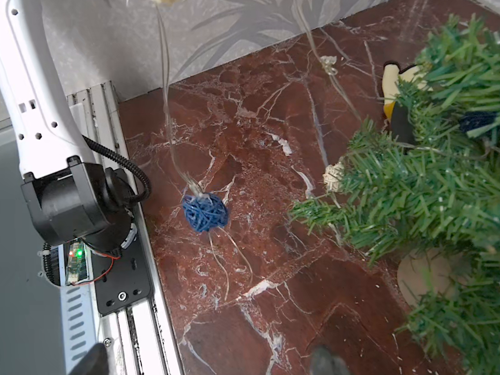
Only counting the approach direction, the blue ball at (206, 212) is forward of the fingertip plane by 30 cm.
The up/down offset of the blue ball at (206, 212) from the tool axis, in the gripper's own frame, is 13 cm down.
